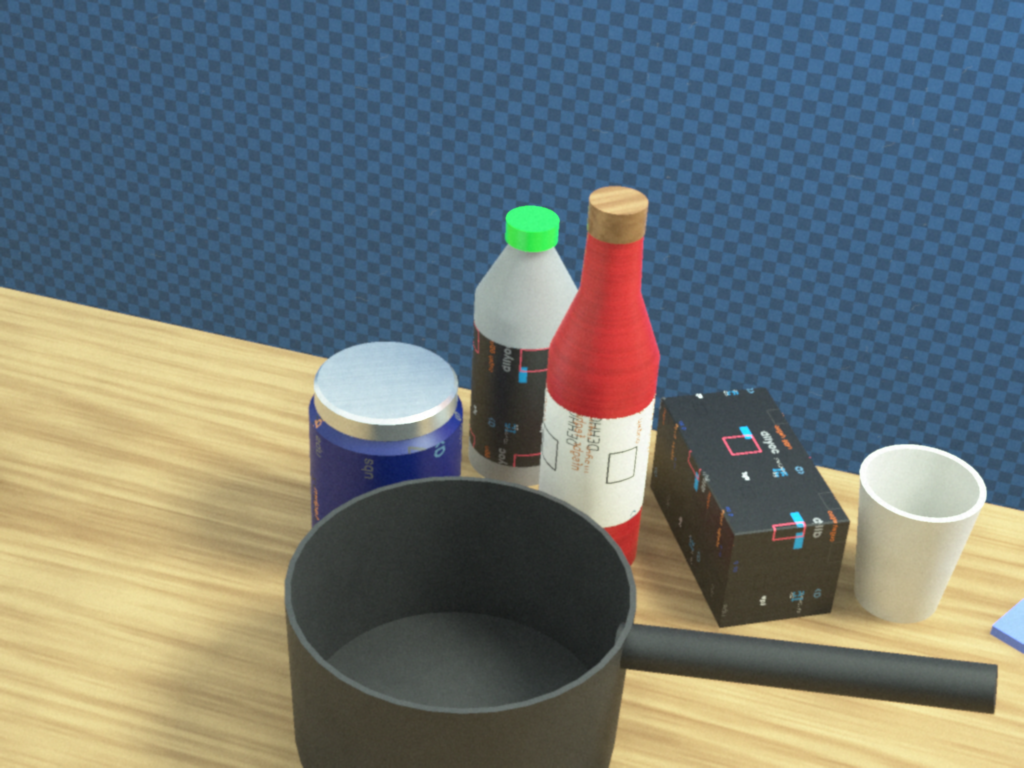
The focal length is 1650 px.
> Is pixel (364, 713) further back in the scene than the pot near (516, 632)? Reply YES or NO.
NO
> Depth of the box near (747, 507) from the viewer? Measure in mm. Leave out the unit.
900
> At what distance from the camera does the bottle near (516, 347) appear? Measure in mm. Leave out the unit.
959
> What's the depth to pixel (25, 212)? Measure in mm. Leave out the unit.
1583
> I want to know how far pixel (155, 373) is from the camera. Measure in mm. Leave out the unit.
1097
